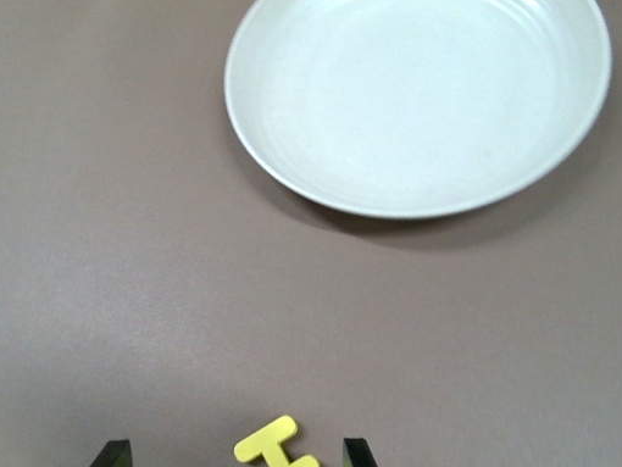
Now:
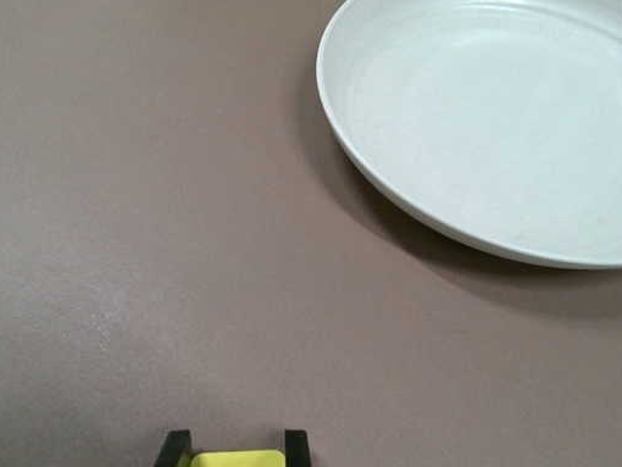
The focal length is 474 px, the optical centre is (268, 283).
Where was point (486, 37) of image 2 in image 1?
[361, 16]
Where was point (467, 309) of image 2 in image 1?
[402, 263]
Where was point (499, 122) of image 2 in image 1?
[390, 94]
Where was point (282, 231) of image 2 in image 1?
[247, 249]
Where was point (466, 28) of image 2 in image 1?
[343, 14]
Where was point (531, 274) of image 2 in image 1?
[444, 218]
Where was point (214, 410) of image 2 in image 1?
[241, 400]
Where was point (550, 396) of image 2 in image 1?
[477, 310]
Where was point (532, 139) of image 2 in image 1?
[420, 100]
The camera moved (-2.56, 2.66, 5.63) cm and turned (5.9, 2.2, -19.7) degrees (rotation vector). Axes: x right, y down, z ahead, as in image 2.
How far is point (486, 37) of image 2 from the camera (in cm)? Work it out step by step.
Same point in image 1: (361, 16)
Lens distortion: small
With the camera's turn undone = (361, 16) rotated by (-5.9, -2.2, 19.7) degrees = (410, 119)
Disparity in y = 119 - 37 = 82 px
Pixels from centre = 119 - 283 = -164 px
Depth = (focal length · move down - pixels from centre · move ahead) / disparity = (474 · 2.66 - (-164) · 5.63) / 82 = (1260.84 - (-923.32)) / 82 = 2184.16 / 82 = 26.6 cm
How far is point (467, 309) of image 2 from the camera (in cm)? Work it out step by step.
Same point in image 1: (402, 263)
Lens distortion: small
With the camera's turn undone = (402, 263) rotated by (-5.9, -2.2, 19.7) degrees = (374, 354)
Disparity in x = 374 - 467 = -93 px
Pixels from centre = 374 - 268 = 106 px
Depth = (focal length · move right - pixels from centre · move ahead) / disparity = (474 · (-2.56) - 106 · 5.63) / (-93) = (-1213.44 - 596.78) / (-93) = -1810.22 / (-93) = 19.5 cm
